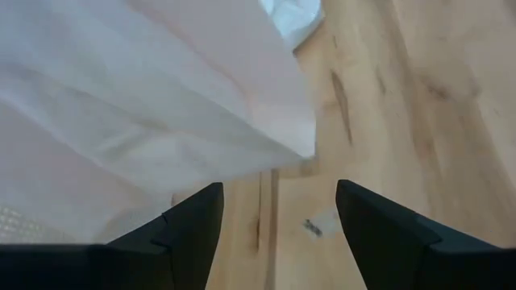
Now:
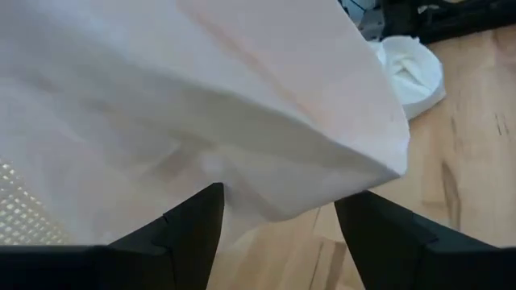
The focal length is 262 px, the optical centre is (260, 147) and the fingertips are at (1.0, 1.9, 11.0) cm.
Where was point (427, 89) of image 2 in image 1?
[311, 13]
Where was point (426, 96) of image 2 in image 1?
[311, 20]
